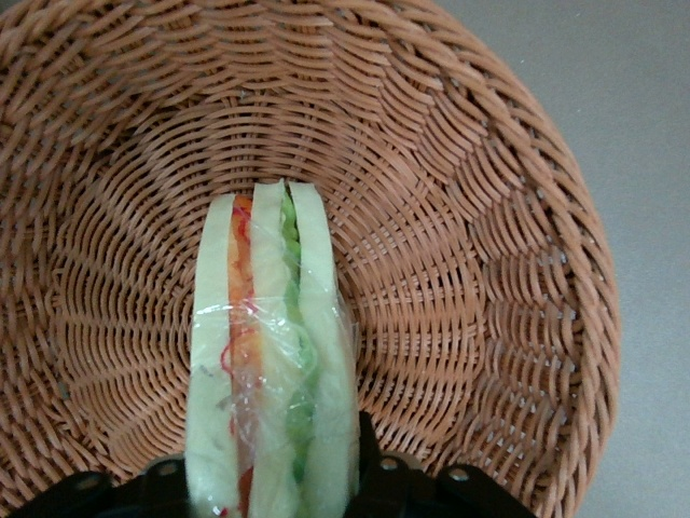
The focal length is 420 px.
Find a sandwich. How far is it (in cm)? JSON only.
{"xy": [274, 434], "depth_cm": 11.9}
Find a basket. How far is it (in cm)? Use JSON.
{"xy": [145, 108], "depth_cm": 18.4}
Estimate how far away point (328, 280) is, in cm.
14.6
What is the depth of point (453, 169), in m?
0.17
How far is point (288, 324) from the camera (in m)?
0.13
